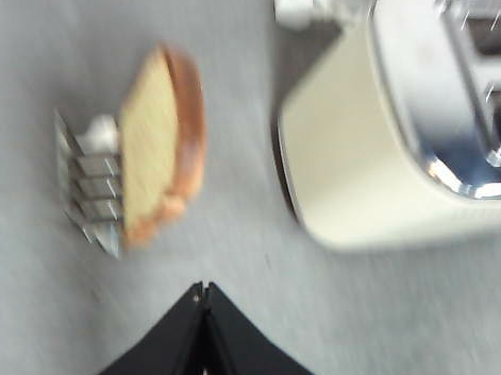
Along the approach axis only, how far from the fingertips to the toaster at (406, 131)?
16.3cm or so.

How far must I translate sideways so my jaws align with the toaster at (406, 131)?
Around 11.2cm right.

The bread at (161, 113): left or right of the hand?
Confirmed: left.

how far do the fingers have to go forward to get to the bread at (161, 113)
The bread at (161, 113): 21.1cm.

